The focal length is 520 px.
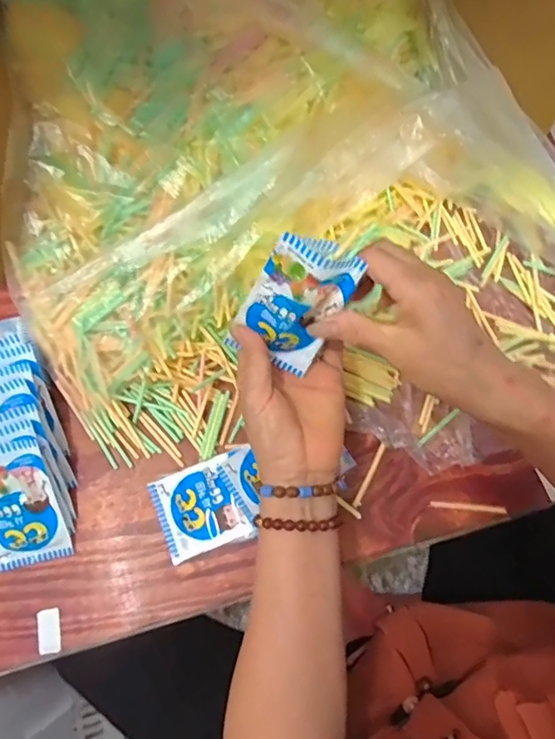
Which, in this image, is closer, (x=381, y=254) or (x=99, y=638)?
(x=381, y=254)

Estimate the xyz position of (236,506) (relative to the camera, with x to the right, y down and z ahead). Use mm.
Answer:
(-35, 115, 436)

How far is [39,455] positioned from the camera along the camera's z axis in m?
0.42

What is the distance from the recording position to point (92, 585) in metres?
0.43

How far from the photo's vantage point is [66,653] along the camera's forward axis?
41.8 centimetres

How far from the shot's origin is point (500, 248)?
1.700ft

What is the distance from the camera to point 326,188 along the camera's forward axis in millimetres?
423

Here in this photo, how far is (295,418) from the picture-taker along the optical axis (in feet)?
1.23

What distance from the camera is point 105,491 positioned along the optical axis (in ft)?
1.49

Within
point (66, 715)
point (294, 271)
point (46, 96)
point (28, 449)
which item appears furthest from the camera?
point (66, 715)

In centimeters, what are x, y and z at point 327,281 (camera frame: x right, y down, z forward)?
(3.2, -5.6, 33.1)

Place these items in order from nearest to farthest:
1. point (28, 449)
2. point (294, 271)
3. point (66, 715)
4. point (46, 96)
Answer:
1. point (294, 271)
2. point (28, 449)
3. point (46, 96)
4. point (66, 715)

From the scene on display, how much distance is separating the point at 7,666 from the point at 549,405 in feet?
1.48

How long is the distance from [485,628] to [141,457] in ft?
1.08

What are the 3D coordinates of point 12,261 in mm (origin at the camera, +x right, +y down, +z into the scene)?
(-236, -96, 461)

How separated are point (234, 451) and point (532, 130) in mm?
403

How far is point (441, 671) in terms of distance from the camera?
0.41 m

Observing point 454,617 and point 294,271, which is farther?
point 454,617

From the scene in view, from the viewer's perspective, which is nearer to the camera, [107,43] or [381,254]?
[381,254]

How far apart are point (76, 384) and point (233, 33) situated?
0.34 meters

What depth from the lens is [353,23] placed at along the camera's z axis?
1.619 feet

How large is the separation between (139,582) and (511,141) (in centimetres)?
51.8

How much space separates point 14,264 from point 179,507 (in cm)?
26.0
